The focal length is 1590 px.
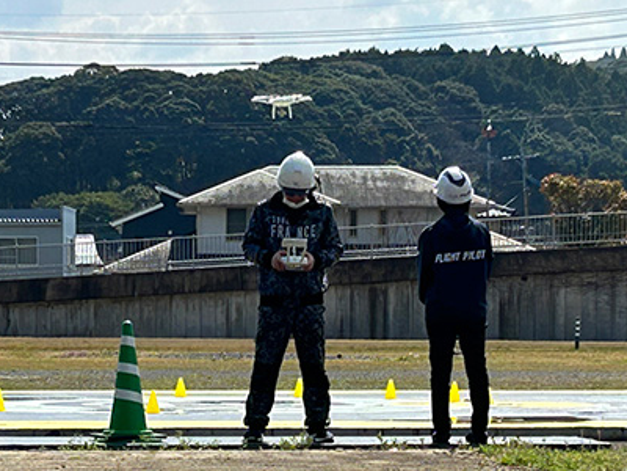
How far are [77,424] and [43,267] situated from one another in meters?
47.7

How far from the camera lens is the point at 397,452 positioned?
10.3m

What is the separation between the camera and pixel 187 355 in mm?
31940

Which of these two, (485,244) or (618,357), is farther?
(618,357)

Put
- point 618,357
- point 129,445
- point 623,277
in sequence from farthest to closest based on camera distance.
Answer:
point 623,277 → point 618,357 → point 129,445

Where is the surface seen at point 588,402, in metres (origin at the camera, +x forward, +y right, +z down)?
(16.15, 2.80, 1.70)

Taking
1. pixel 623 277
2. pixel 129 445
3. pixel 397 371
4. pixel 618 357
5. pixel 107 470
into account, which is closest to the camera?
pixel 107 470

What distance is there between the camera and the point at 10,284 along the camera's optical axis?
167ft

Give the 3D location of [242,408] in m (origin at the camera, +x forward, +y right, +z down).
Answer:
(15.01, -0.67, 1.64)

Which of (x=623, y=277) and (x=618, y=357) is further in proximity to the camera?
(x=623, y=277)

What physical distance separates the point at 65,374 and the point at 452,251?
41.2 feet

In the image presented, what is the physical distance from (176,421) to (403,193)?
2403 inches

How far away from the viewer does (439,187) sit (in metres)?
11.6

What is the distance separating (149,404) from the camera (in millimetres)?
14433

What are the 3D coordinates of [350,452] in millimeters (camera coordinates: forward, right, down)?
(10288, 239, 1407)

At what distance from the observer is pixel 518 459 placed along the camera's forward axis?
9679 millimetres

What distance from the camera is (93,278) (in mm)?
51238

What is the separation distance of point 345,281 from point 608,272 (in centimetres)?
840

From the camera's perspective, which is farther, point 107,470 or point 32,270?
point 32,270

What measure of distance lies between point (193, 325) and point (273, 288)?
4002cm

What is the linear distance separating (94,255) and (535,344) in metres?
23.4

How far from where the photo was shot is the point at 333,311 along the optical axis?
2027 inches

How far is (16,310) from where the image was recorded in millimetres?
51005
